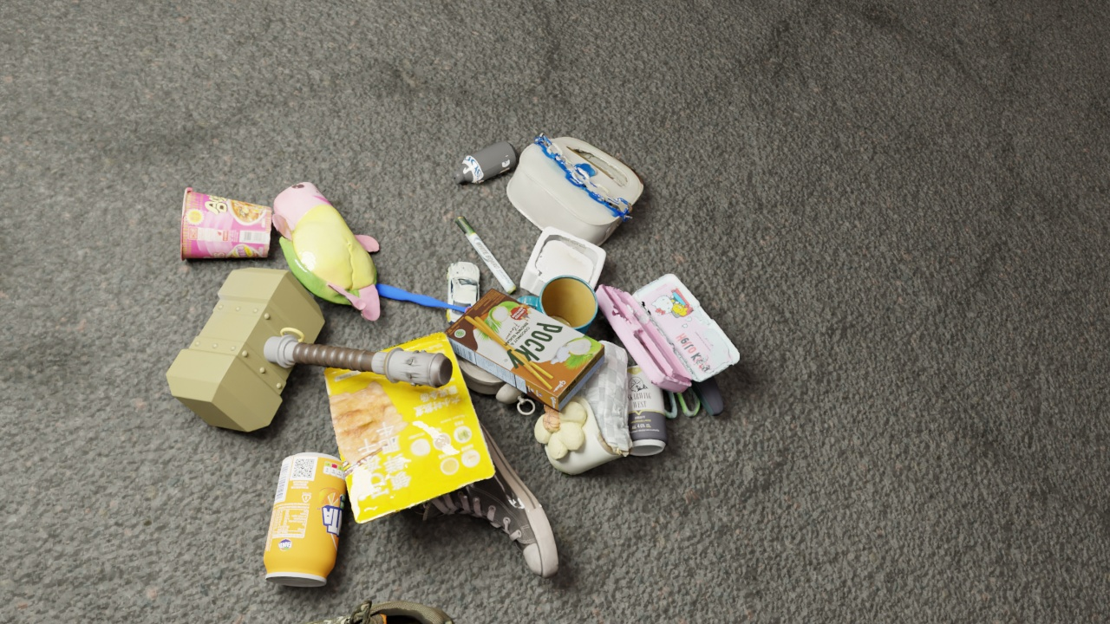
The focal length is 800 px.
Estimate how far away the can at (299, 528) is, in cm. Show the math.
Edge pixels: (315, 452), (294, 586)
Actual size parallel to the image plane ≈ 15.9 cm
Size in pixels = √((315 − 294)² + (586 − 452)²) = 136 px
Depth = focal length × actual size / size in pixels = 800 × 15.9 / 136 = 93.5 cm
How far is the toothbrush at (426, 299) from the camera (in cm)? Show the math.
Edge pixels: (375, 287), (465, 311)
Actual size parallel to the image plane ≈ 13.0 cm
Size in pixels = √((465 − 375)² + (311 − 287)²) = 93 px
Depth = focal length × actual size / size in pixels = 800 × 13.0 / 93 = 111.8 cm
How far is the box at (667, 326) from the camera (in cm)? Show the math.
Edge pixels: (602, 285), (680, 390)
Actual size parallel to the image plane ≈ 18.7 cm
Size in pixels = √((680 − 602)² + (390 − 285)²) = 131 px
Depth = focal length × actual size / size in pixels = 800 × 18.7 / 131 = 114.2 cm
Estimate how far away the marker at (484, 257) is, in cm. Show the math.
Edge pixels: (457, 216), (514, 293)
Actual size parallel to the image plane ≈ 14.2 cm
Size in pixels = √((514 − 457)² + (293 − 216)²) = 96 px
Depth = focal length × actual size / size in pixels = 800 × 14.2 / 96 = 118.3 cm
